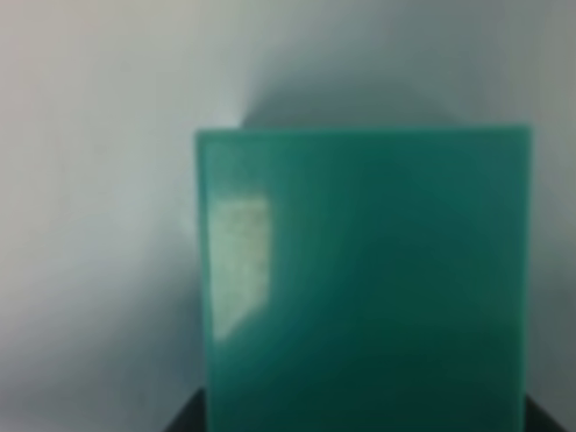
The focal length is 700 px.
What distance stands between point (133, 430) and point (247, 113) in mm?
64

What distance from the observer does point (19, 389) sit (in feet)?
0.451

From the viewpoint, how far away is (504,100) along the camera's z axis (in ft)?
0.391

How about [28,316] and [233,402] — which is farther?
[28,316]

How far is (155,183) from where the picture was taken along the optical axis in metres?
0.130

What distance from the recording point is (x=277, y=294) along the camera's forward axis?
0.295 ft

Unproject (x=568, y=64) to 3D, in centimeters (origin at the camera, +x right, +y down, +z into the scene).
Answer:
(4.7, -2.5, 11.7)

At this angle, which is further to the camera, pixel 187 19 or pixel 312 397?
pixel 187 19

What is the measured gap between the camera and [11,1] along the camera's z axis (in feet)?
0.423

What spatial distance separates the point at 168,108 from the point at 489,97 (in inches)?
2.21

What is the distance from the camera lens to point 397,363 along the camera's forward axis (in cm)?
9.0

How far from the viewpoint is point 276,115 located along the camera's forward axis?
0.409 ft

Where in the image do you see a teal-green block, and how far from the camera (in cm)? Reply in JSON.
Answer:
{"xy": [362, 285], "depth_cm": 8.9}

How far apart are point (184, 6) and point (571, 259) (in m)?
0.080

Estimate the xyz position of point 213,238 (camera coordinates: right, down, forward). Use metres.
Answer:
(-0.009, 0.003, 0.089)

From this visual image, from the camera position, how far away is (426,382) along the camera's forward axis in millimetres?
91

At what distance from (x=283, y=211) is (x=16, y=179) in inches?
2.62
